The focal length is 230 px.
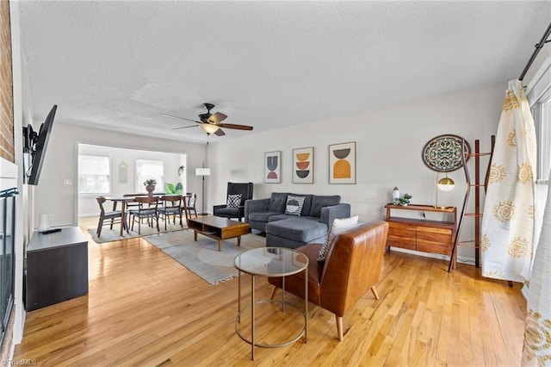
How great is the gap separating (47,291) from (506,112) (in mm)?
4933

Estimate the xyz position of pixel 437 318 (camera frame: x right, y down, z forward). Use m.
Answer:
(1.37, 1.14, 1.93)

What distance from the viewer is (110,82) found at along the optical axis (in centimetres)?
303

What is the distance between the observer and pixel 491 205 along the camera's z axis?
8.40 feet

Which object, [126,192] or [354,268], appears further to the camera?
[126,192]

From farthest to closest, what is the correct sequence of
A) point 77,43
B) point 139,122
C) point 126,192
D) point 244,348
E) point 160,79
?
point 126,192 > point 139,122 > point 160,79 > point 77,43 > point 244,348

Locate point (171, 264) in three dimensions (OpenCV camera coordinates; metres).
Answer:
(-1.39, 1.09, 3.07)

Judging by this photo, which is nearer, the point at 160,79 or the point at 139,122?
the point at 160,79

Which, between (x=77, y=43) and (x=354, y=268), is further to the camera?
(x=77, y=43)

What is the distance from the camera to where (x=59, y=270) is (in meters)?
2.16

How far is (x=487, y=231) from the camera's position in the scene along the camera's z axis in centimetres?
260

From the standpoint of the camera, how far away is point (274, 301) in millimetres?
2131

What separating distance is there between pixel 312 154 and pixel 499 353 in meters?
3.90

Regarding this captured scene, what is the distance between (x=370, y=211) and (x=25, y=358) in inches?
168

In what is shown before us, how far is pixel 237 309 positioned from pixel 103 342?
98cm

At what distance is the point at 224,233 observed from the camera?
3.60 metres

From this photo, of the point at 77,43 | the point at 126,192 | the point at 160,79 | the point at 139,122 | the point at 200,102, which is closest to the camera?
the point at 77,43

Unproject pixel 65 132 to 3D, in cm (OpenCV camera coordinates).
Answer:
(-484, -118, 526)

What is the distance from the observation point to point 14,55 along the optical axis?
1.68 metres

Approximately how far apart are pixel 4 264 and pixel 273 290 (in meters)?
1.91

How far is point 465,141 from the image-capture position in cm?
319

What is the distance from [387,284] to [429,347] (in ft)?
3.20

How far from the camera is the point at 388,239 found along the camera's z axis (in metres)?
3.45
